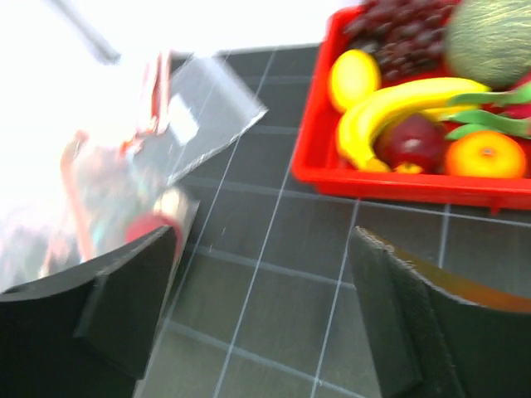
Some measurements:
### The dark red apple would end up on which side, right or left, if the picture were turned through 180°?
Left.

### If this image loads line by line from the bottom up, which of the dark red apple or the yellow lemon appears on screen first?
The dark red apple.

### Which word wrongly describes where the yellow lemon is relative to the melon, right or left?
Right.

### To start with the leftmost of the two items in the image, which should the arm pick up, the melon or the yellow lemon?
The yellow lemon.

